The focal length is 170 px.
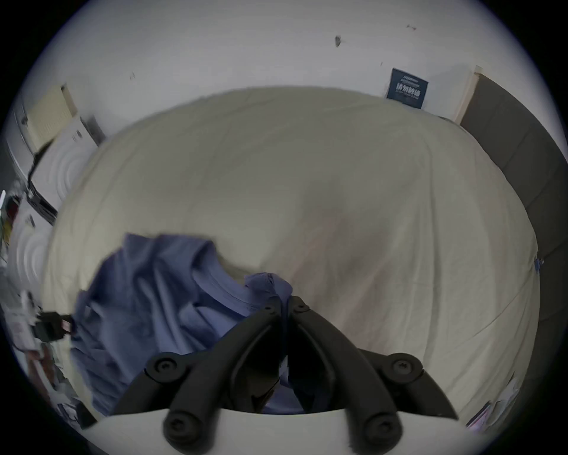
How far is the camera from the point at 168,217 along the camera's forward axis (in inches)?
7.42

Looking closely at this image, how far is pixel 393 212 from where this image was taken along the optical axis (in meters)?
0.167

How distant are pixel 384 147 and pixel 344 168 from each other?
10.2 cm

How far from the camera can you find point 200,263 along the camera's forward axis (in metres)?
0.153

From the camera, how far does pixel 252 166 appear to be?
21.7cm

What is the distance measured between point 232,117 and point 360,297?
0.396m

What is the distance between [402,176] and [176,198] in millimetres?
321

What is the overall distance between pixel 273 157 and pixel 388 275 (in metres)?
0.203

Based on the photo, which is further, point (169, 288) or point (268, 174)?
point (268, 174)

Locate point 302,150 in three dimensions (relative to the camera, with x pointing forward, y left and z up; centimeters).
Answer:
(22.6, -2.6, 11.1)

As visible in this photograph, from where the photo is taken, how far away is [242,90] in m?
0.441

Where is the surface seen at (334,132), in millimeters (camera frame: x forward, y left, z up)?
(250, -86, 164)

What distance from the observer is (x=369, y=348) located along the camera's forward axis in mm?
109

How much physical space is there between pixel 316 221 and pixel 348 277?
0.209ft

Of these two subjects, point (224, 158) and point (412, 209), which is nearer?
point (412, 209)

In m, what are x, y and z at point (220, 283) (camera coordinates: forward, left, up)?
(0.142, 0.058, -0.051)

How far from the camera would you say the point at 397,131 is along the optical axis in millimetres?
256

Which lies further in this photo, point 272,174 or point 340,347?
point 272,174

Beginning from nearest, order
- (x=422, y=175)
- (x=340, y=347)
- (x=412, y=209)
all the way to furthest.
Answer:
(x=340, y=347) → (x=412, y=209) → (x=422, y=175)

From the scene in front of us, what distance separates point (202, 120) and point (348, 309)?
1.514 feet

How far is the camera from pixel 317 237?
162 mm

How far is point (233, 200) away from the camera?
19.1 centimetres

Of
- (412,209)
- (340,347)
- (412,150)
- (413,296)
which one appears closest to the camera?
(340,347)
